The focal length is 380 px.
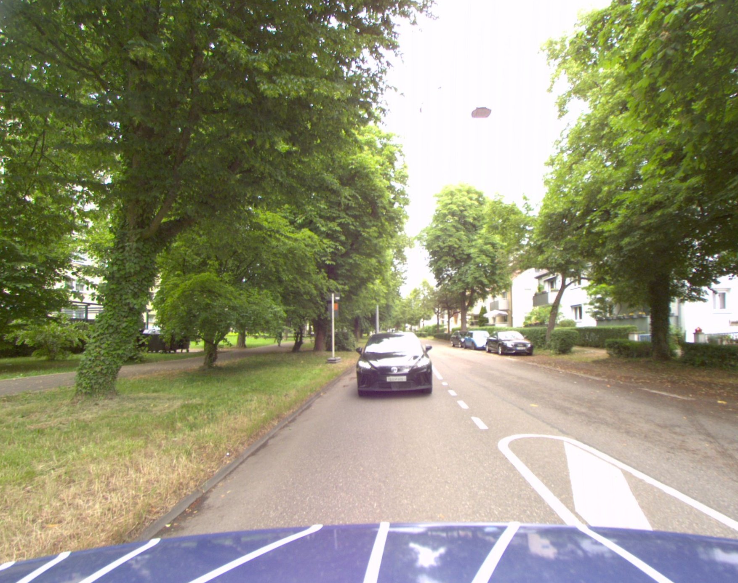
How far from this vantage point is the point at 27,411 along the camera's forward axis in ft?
23.6

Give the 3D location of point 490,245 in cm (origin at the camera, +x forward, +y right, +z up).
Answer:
(3569, 1146, 418)

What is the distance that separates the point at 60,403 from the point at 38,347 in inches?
584

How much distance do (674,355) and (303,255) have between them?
14406 millimetres

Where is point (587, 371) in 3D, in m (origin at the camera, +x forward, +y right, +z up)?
(13.43, 8.07, -2.92)

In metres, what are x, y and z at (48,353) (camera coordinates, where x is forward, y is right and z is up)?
(17.03, -13.76, -2.75)

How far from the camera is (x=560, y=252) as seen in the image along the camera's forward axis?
42.0 ft

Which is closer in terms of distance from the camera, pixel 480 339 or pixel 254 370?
pixel 254 370

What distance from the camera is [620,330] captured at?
70.5 feet

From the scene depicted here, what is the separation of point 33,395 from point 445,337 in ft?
156

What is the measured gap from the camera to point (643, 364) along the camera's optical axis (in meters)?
13.2

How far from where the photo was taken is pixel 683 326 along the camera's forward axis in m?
20.5

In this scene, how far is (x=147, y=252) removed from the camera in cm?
641

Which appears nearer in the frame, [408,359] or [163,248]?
[163,248]

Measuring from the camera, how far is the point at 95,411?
6393mm

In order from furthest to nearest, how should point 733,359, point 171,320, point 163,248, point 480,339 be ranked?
point 480,339
point 733,359
point 171,320
point 163,248

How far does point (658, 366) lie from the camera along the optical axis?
12577 mm

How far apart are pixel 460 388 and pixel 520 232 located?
7117mm

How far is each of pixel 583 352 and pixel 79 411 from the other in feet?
71.4

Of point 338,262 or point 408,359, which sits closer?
point 408,359

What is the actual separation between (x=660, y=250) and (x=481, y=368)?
7136 mm

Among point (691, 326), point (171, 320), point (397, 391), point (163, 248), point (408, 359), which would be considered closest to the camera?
point (163, 248)

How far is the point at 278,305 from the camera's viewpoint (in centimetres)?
1219
